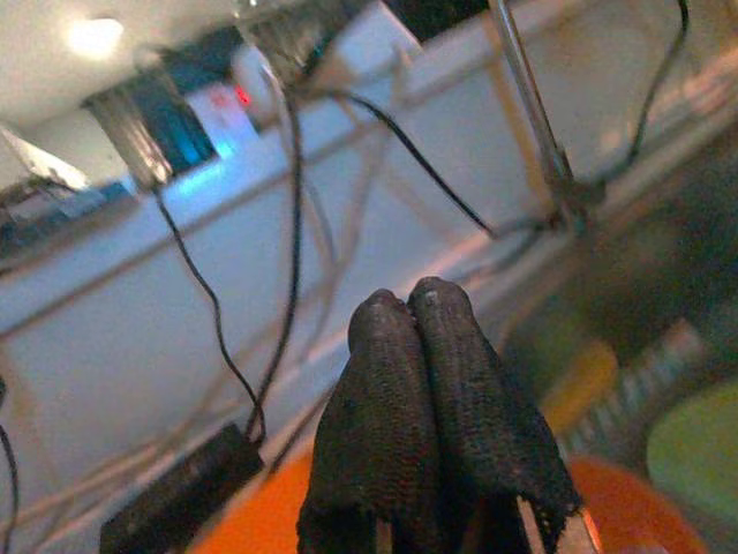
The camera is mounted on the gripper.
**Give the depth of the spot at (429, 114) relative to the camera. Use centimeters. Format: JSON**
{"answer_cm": 46.6}

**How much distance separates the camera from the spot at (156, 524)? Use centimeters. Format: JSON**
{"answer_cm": 37.1}

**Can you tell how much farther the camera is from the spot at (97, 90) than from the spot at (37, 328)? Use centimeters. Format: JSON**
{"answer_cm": 6.6}

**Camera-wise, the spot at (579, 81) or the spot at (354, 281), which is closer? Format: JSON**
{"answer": "spot at (354, 281)"}

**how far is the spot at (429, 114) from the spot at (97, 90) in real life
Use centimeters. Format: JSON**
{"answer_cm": 31.2}

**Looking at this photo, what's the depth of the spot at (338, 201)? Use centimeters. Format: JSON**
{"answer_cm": 43.8}

